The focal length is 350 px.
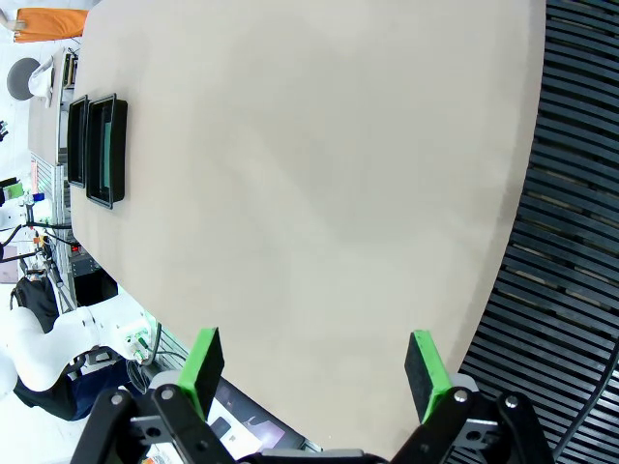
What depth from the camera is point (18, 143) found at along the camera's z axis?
6.960ft

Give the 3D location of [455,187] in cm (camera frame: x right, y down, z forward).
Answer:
(9.9, -3.7, 21.8)

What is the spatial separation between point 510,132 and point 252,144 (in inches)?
9.02

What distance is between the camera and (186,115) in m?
0.383

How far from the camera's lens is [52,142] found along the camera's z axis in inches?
52.73

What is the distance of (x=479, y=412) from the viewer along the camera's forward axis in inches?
3.70

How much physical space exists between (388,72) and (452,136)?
2.69 inches

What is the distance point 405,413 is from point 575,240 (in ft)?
0.657

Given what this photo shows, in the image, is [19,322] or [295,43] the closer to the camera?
[295,43]

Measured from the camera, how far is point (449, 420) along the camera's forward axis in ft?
0.285

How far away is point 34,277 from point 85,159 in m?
1.588

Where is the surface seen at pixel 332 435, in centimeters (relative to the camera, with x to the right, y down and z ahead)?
(2.5, 20.7, 32.8)

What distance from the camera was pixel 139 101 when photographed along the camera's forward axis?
17.78 inches

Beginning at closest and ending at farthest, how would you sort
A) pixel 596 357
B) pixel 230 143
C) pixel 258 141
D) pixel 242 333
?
pixel 596 357, pixel 258 141, pixel 230 143, pixel 242 333

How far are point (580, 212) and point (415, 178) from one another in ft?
0.384

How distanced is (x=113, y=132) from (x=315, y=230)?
1.302ft

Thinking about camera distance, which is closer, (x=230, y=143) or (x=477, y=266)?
(x=477, y=266)

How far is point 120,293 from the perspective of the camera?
2.860ft

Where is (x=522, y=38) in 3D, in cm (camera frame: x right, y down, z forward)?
(13.9, -13.3, 16.6)

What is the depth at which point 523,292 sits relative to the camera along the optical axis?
7.19 inches

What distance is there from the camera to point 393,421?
0.917 feet

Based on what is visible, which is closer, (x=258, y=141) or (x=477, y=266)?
(x=477, y=266)

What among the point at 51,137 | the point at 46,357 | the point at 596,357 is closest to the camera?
the point at 596,357
